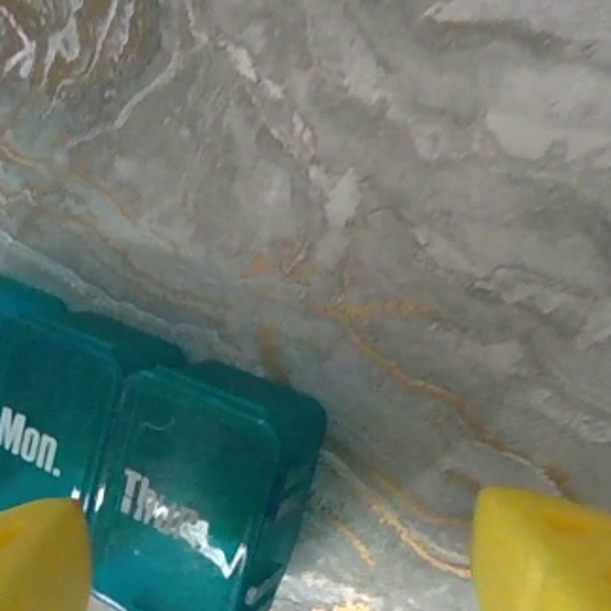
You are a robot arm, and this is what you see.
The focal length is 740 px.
approach-axis distance from the gripper tips to the teal containers @ (119,449): 2 cm
